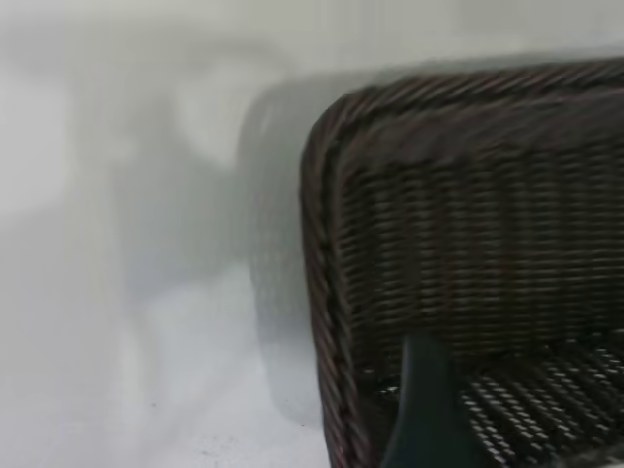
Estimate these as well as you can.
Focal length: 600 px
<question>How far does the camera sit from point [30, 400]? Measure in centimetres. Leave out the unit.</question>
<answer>31.5</answer>
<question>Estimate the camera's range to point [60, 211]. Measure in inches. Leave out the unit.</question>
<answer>11.9</answer>
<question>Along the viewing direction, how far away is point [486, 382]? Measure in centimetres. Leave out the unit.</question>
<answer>35.3</answer>
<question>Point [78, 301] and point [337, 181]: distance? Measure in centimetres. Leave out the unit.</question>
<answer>16.0</answer>
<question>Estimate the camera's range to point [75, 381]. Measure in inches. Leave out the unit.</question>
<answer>12.6</answer>
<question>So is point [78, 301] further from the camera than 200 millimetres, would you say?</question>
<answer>Yes.</answer>
